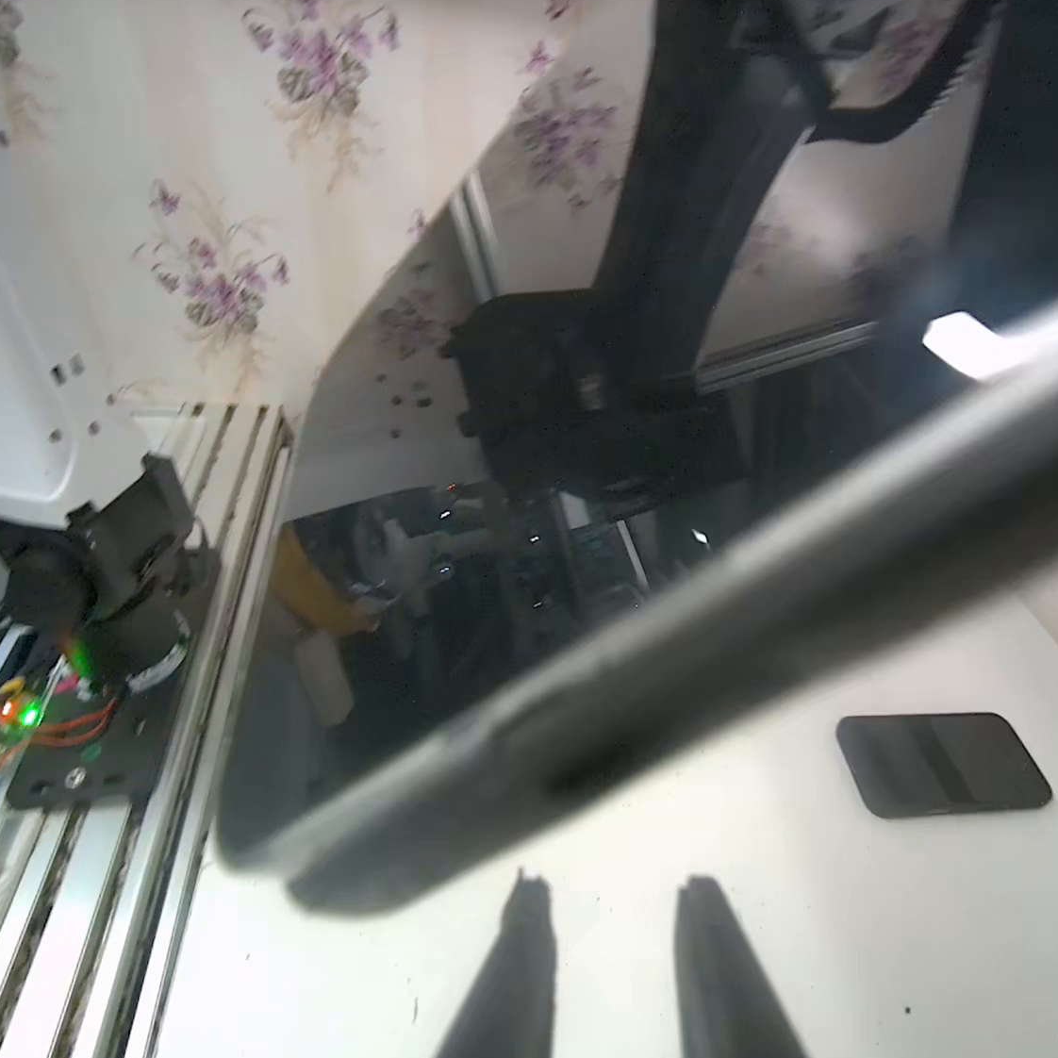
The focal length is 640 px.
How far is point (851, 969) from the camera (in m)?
0.371
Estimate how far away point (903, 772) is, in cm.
46.4
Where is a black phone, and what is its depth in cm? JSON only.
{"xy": [935, 761], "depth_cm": 47.5}
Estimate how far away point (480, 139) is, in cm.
56.8
